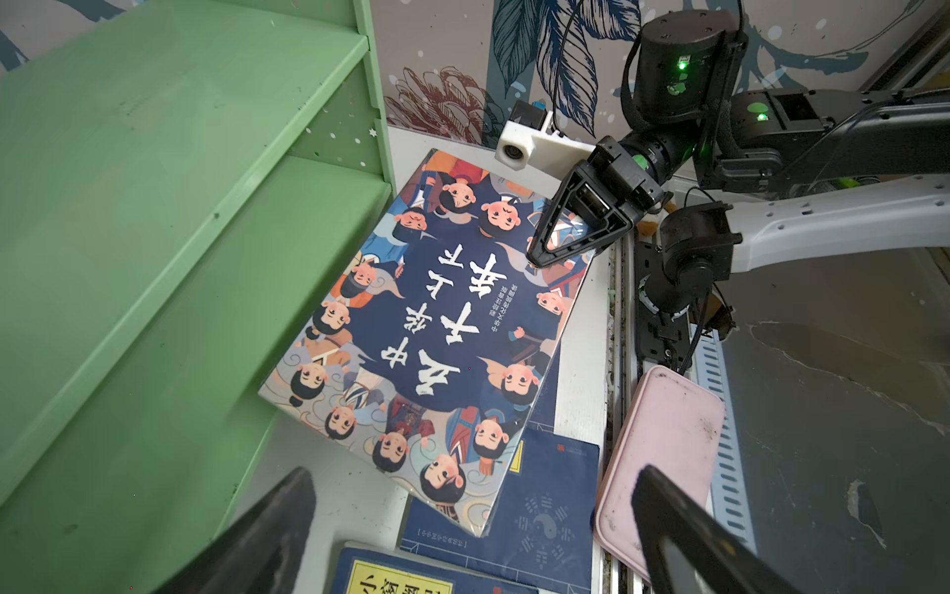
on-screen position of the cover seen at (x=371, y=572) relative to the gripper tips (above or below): below
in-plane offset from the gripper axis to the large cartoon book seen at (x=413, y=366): left by 1.6in, down by 2.8in
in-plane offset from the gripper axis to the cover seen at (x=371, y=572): left by 3.5in, down by 10.2in
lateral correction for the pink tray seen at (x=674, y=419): right
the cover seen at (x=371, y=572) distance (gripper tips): 11.6in
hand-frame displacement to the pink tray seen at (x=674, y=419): right by 9.2in, down by 8.1in, forward by 8.4in
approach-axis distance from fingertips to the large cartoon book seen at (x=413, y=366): 5.4in
